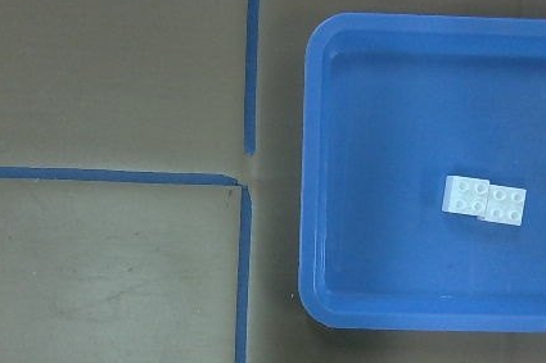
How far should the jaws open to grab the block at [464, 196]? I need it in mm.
35 mm.
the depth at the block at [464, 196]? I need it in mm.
518 mm.
